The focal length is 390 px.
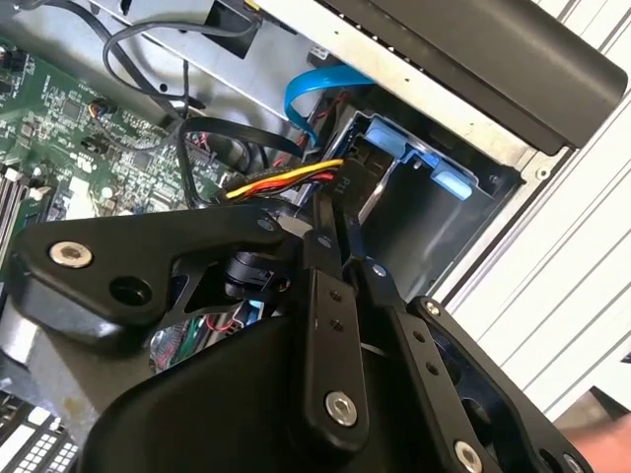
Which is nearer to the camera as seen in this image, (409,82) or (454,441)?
(454,441)

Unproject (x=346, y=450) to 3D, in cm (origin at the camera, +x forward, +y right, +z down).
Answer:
(6.1, 0.5, 3.4)

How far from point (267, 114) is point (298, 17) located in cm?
16.8

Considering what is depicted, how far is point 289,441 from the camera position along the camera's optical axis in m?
0.065

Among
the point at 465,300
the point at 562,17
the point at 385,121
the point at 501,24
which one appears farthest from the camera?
the point at 465,300

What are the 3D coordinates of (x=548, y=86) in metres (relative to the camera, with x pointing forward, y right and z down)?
(0.130, 0.079, -0.050)

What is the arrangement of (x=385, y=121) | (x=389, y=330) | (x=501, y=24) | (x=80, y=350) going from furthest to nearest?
(x=385, y=121), (x=501, y=24), (x=389, y=330), (x=80, y=350)

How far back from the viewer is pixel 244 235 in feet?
0.345

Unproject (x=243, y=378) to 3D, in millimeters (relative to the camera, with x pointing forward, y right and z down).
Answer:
(72, -13, 27)

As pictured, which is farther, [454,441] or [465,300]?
[465,300]

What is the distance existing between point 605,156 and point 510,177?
0.219m

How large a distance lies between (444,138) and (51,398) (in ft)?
0.470

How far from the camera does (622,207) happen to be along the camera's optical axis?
1.039 ft

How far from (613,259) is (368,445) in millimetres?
366

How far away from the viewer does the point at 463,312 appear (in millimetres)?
361

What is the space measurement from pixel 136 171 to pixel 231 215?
0.224m

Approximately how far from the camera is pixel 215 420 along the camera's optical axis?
0.205ft

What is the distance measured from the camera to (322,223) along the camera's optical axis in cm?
14.1

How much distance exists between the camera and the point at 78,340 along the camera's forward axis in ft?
0.221

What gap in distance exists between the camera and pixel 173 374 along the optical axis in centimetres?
6.7

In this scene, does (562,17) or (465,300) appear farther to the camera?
(465,300)

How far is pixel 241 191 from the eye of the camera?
0.508ft

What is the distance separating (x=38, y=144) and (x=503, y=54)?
1.044 ft
